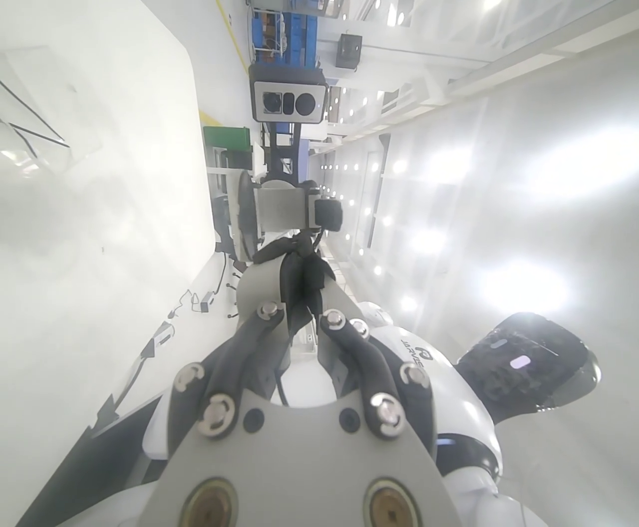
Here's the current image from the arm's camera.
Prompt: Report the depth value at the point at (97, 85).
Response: 32.0 centimeters

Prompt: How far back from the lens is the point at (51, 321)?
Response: 25.9 centimeters

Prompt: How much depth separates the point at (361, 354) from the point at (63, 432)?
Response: 19.5 centimeters

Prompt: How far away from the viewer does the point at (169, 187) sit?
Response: 52.3 centimeters

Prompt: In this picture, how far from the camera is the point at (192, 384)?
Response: 7.0 centimeters

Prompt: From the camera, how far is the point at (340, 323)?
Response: 9.0 centimeters

